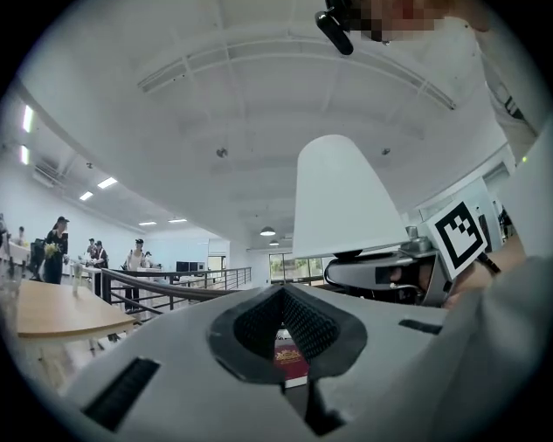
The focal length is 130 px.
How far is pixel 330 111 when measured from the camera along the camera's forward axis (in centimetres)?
201.1

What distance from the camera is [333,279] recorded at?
141 mm

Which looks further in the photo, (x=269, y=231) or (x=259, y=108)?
(x=269, y=231)

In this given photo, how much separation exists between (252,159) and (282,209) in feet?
9.263

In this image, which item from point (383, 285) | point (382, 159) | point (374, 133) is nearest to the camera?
point (383, 285)

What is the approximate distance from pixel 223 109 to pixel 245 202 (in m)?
3.445

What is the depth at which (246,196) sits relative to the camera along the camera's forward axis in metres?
4.761

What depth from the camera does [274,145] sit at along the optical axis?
2.847 metres

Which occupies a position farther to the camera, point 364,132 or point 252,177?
point 252,177

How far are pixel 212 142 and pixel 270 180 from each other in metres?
2.012

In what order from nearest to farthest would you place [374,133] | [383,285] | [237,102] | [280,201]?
[383,285] → [237,102] → [374,133] → [280,201]

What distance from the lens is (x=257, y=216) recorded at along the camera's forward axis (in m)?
6.088

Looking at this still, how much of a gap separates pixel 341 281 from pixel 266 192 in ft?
15.303

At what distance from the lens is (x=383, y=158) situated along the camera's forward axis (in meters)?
3.001

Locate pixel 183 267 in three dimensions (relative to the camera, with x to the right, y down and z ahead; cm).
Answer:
(-323.4, 161.8, 389.2)

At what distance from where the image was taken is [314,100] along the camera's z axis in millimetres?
1848

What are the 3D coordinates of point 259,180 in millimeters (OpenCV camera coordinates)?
(-553, -1284, 4040)

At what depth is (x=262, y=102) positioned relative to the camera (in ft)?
6.216

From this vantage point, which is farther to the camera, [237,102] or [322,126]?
[322,126]

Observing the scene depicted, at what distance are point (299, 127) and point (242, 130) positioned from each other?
1.194 meters

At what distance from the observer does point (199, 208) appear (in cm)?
330.5

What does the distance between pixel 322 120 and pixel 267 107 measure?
1.136m

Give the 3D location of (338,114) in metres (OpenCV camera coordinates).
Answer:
(1.230, -2.129, 2.061)
